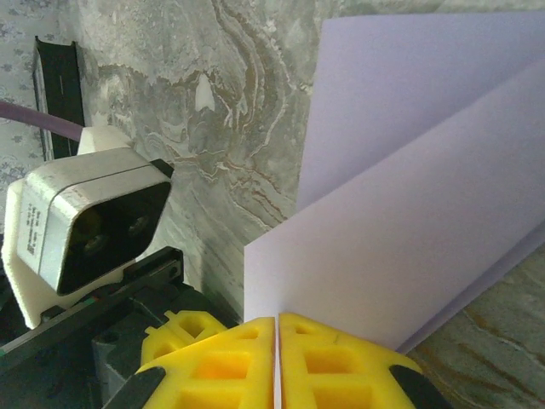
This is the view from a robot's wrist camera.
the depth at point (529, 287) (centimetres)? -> 6.4
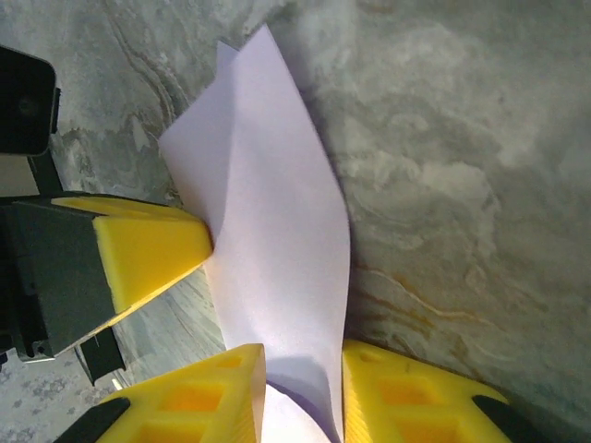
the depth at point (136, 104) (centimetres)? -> 17.5
